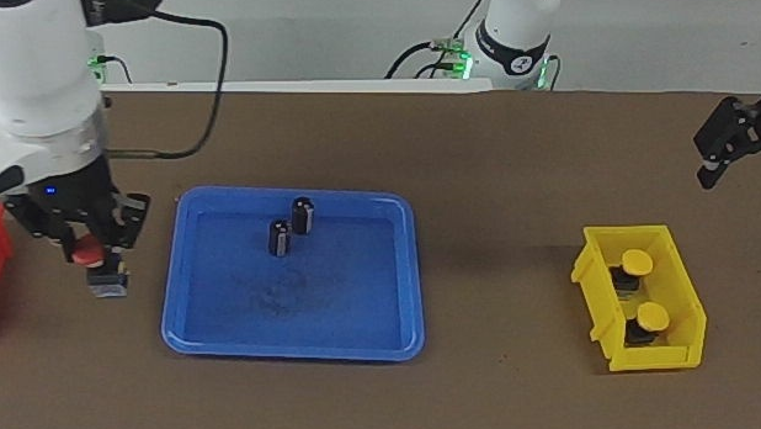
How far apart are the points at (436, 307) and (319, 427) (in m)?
0.233
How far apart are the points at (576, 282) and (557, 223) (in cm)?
10.4
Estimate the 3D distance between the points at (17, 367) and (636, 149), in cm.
96.5
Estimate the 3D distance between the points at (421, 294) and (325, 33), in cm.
112.0
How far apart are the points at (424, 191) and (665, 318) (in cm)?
36.8
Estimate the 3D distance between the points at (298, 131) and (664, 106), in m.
0.607
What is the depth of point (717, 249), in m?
1.076
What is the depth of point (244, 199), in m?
1.091
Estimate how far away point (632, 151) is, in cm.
118.0
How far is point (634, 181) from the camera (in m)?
1.141
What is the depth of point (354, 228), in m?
1.083
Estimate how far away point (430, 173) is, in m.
1.150
